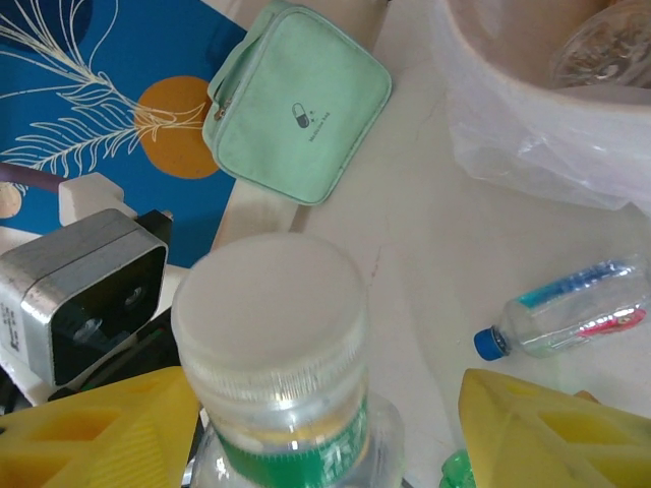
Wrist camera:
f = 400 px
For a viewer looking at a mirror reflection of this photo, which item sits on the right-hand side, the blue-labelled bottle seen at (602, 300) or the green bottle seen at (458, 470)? The green bottle.
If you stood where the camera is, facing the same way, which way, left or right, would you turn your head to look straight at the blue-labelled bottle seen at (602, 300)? Right.
